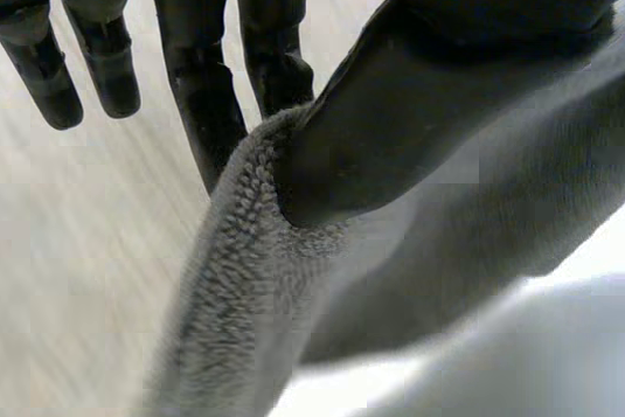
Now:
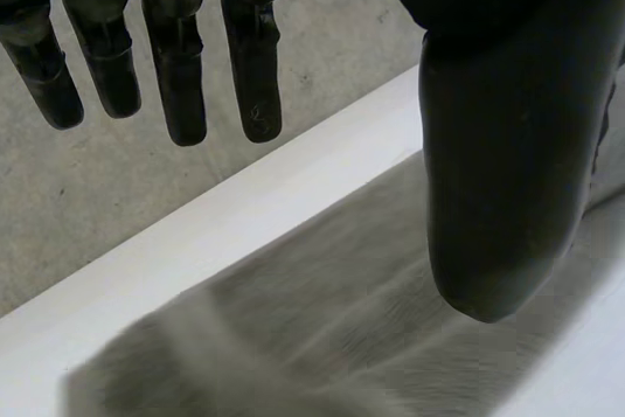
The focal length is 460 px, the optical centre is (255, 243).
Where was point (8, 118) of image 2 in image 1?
[85, 362]
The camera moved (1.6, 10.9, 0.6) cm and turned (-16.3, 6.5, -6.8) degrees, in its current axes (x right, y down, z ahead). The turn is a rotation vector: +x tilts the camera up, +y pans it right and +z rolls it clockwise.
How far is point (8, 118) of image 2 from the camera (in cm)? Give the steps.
Match in image 1: (85, 362)
Lens distortion: small
With the camera's turn undone = (85, 362) rotated by (16.3, -6.5, 6.8) degrees = (23, 207)
Shift in y = 207 − 118 = 89 px
Pixels from centre = 207 − 243 = -36 px
Depth = (focal length × move down − pixels from centre × move ahead) / shift = (460 × 10.9 − (-36) × 0.6) / 89 = (5014 − (-21.6)) / 89 = 5035.6 / 89 = 56.6 cm
